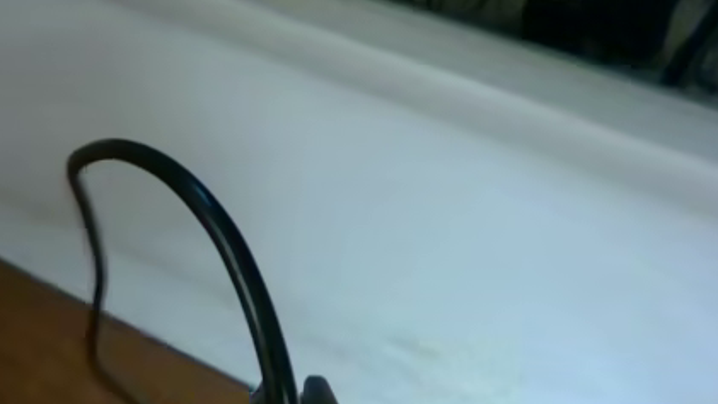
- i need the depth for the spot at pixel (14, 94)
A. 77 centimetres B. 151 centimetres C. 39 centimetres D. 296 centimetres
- C.
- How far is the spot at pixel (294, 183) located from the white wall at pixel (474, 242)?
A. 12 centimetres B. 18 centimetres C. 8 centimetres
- A.
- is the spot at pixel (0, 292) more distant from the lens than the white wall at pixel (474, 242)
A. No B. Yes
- B.
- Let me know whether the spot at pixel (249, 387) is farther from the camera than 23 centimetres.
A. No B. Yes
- B.
